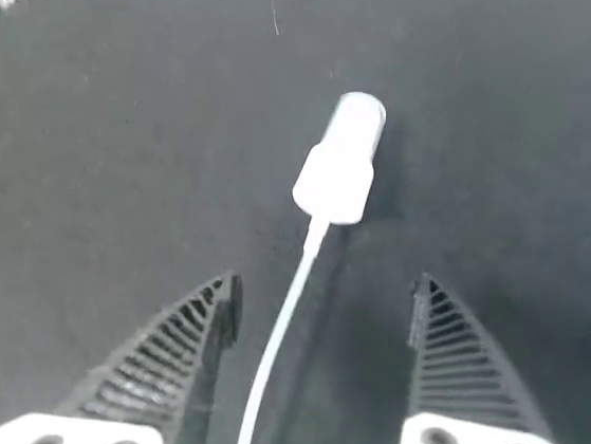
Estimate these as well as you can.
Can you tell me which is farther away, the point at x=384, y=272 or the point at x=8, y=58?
point at x=8, y=58
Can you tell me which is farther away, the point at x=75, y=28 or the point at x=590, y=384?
point at x=75, y=28
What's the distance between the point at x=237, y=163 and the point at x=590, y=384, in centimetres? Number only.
12.7
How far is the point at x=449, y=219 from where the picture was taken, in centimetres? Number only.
15.7
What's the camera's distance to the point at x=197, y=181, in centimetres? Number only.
17.2
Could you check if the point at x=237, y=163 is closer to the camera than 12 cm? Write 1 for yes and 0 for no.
0
